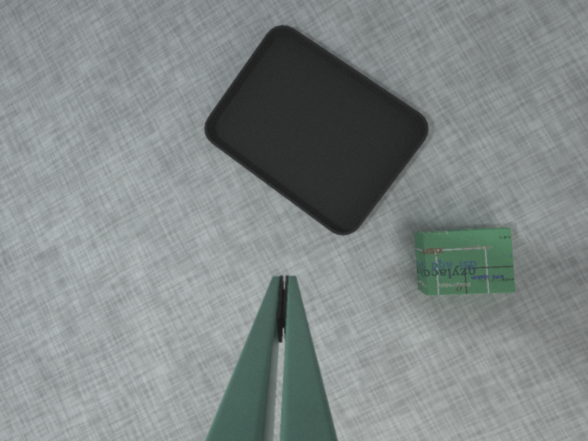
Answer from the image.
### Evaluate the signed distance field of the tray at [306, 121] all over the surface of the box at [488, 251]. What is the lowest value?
5 cm.

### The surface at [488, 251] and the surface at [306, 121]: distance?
22 cm.

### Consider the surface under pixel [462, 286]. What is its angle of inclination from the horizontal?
0 deg.

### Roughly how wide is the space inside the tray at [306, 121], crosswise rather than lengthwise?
14 cm.

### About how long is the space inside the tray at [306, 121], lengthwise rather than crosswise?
19 cm.

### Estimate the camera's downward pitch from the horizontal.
84 deg.

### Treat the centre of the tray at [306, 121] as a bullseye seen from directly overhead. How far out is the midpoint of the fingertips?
13 cm.

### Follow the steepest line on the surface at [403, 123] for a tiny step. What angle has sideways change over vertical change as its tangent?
90 deg.

